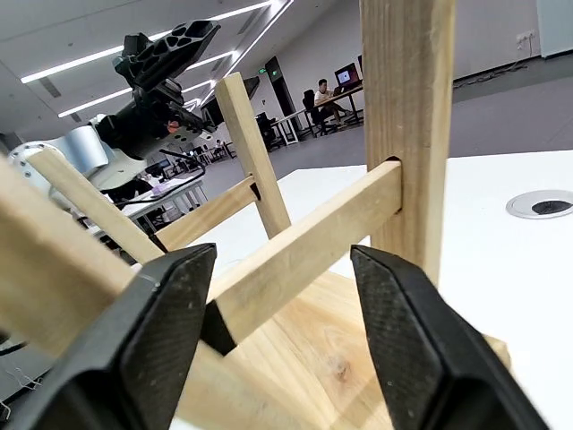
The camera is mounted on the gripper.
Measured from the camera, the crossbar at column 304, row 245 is 11.7 cm away.
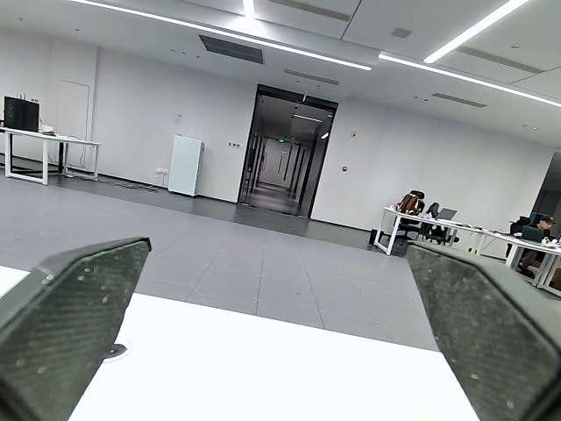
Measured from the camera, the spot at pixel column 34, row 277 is 5.6 cm away.
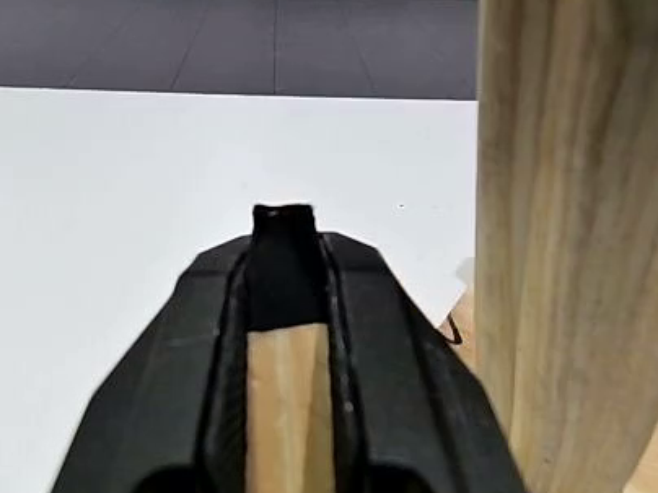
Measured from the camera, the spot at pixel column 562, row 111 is 6.7 cm away.
